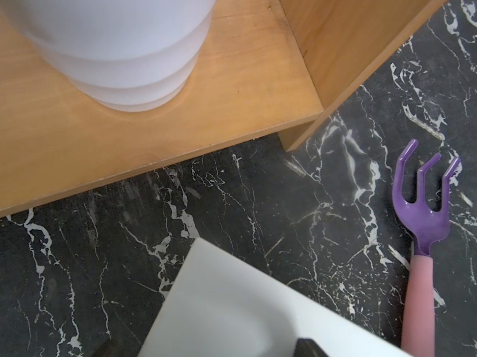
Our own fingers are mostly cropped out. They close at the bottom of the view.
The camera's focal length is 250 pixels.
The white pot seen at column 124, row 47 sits 0.125 m from the gripper's fingertips.
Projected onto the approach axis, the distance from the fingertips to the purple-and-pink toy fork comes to 0.159 m.
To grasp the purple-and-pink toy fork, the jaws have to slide right.
